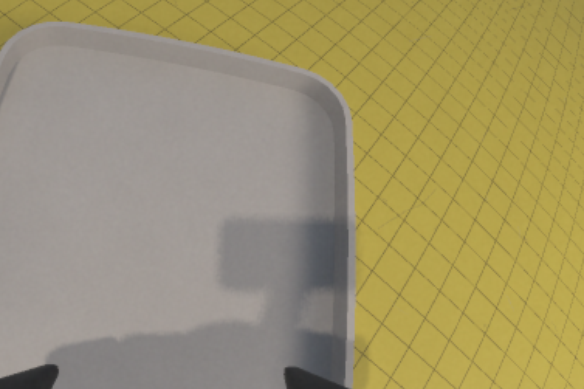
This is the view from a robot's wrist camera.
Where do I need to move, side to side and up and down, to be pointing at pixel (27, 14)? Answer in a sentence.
Before approaching pixel (27, 14), the arm must first move 100 mm left and 145 mm up.
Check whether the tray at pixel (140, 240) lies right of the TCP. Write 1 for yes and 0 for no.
0
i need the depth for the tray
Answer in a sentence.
Measured from the camera, the tray is 219 mm away.
